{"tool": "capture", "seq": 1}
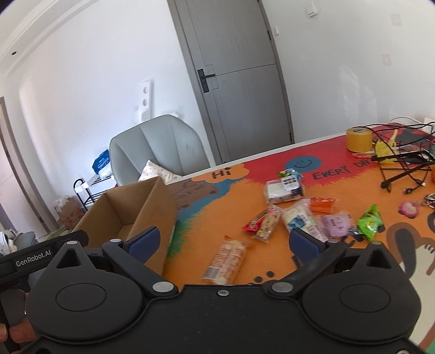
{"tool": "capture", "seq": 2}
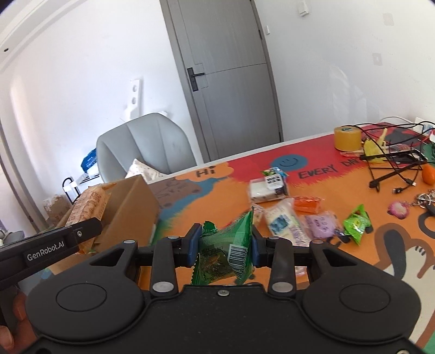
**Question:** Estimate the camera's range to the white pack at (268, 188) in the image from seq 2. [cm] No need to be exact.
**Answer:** 36

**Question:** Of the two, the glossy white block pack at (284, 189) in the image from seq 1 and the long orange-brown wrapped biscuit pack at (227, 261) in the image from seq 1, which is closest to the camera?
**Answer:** long orange-brown wrapped biscuit pack

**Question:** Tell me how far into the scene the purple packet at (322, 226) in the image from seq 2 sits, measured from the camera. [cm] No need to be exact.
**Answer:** 25

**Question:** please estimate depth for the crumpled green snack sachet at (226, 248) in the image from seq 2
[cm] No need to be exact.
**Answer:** 11

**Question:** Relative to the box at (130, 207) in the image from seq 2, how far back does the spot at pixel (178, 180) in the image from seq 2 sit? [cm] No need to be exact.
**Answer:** 26

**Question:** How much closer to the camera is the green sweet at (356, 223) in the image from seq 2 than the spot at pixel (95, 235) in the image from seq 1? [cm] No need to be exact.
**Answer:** 11

